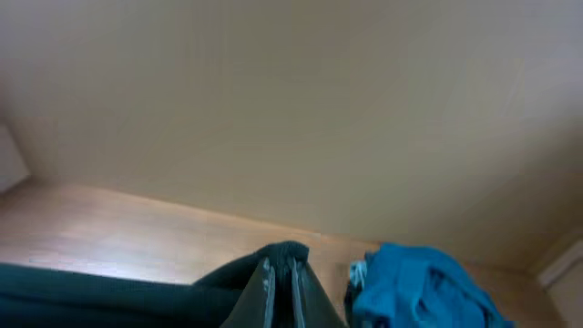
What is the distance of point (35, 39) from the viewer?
2.233 feet

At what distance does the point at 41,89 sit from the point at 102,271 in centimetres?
49.8

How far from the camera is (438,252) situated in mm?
647

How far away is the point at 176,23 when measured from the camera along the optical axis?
1.928 feet

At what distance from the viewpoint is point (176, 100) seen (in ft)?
2.275

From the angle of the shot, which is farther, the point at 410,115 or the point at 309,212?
the point at 309,212

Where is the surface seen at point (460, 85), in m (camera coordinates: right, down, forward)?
(0.320, -0.145, 0.547)

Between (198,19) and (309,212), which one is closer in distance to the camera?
(198,19)

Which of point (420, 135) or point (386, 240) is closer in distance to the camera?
point (420, 135)

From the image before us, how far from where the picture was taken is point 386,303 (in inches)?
21.78

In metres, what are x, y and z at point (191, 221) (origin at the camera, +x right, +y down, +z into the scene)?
(-0.288, 0.175, 0.875)

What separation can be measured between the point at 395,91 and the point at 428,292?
1.287 ft

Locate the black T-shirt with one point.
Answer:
(138, 292)

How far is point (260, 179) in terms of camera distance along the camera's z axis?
0.780 metres

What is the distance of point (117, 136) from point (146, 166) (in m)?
0.110

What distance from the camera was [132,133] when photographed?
0.784 meters

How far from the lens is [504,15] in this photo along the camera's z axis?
47.2cm

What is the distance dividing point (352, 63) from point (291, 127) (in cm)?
19.3
